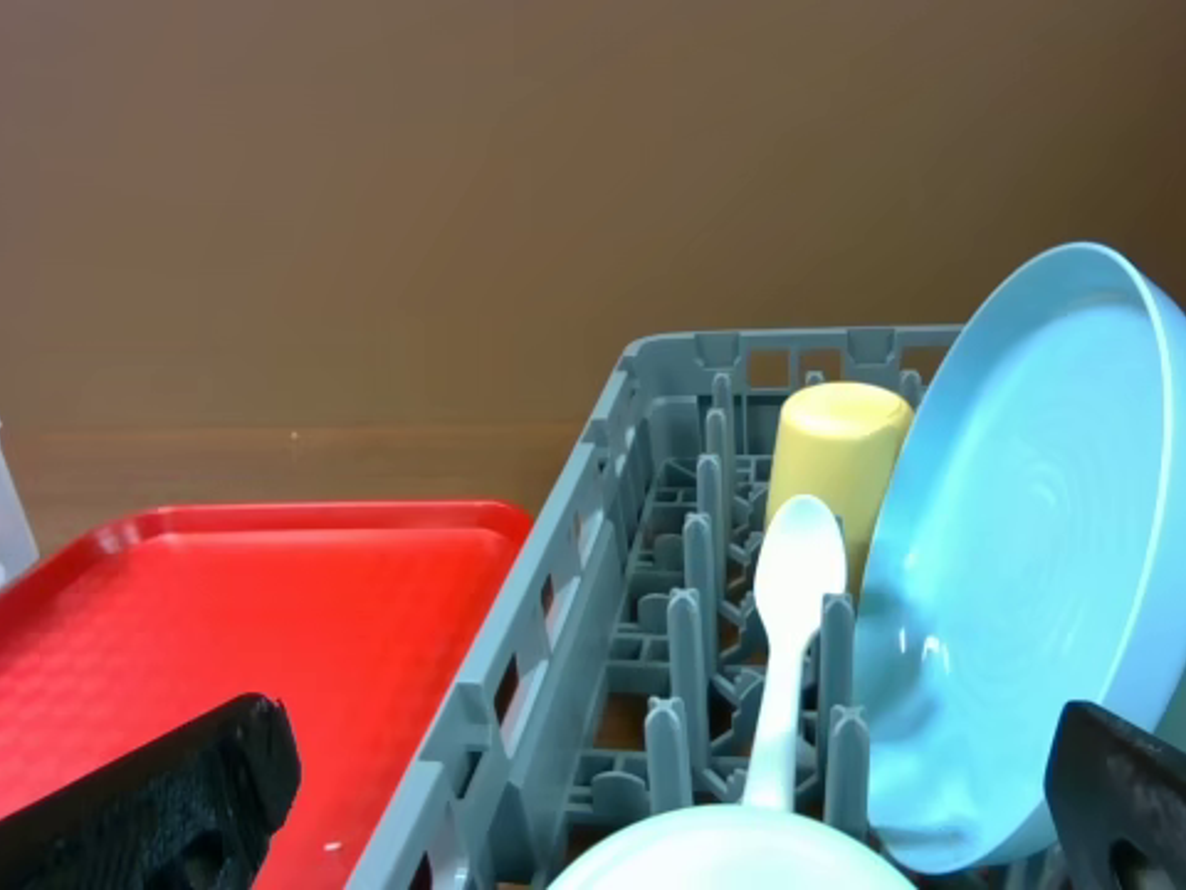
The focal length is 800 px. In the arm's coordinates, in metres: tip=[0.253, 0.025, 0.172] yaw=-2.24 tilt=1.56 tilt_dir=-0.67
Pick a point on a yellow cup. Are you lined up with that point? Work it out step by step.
Yellow cup: pixel (846, 419)
Where the gripper would land if it went straight down: below the image
Offset right in the image ≈ 0.068 m
Offset up in the image ≈ 0.226 m
Image right, in the arm's axes = (cos(yaw), sin(yaw)) = (cos(-2.24), sin(-2.24)) = (-0.620, -0.784)
Image up, in the arm's axes = (-sin(yaw), cos(yaw)) = (0.784, -0.620)
Move = offset right × image right + offset up × image up = 0.068 × (-0.620, -0.784) + 0.226 × (0.784, -0.620) = (0.135, -0.193) m
Target = tip + move = (0.253, 0.025) + (0.135, -0.193) = (0.388, -0.168) m
Distance to move = √(0.135² + (-0.193)²) = 0.236 m
Lined up (within 0.02 m)? 0.236 ≥ 0.02, so no
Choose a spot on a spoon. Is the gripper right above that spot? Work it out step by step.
Spoon: pixel (801, 572)
Where the gripper would land if it went straight down: below the image
Offset right in the image ≈ 0.042 m
Offset up in the image ≈ 0.166 m
Image right, in the arm's axes = (cos(yaw), sin(yaw)) = (cos(-2.24), sin(-2.24)) = (-0.620, -0.784)
Image up, in the arm's axes = (-sin(yaw), cos(yaw)) = (0.784, -0.620)
Move = offset right × image right + offset up × image up = 0.042 × (-0.620, -0.784) + 0.166 × (0.784, -0.620) = (0.104, -0.136) m
Target = tip + move = (0.253, 0.025) + (0.104, -0.136) = (0.357, -0.111) m
Distance to move = √(0.104² + (-0.136)²) = 0.171 m
Lined up (within 0.02 m)? 0.171 ≥ 0.02, so no
